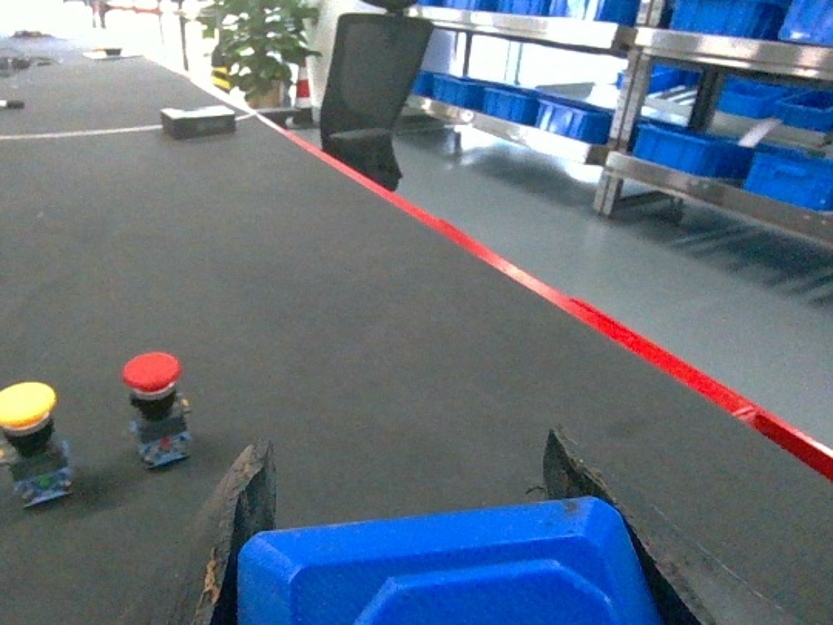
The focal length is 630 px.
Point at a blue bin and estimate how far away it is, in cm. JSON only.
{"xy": [463, 599], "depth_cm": 6.1}
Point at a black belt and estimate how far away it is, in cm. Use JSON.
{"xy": [354, 329], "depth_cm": 63.6}
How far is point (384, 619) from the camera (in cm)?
6.0
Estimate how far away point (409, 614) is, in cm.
6.1
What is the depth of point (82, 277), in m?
0.721
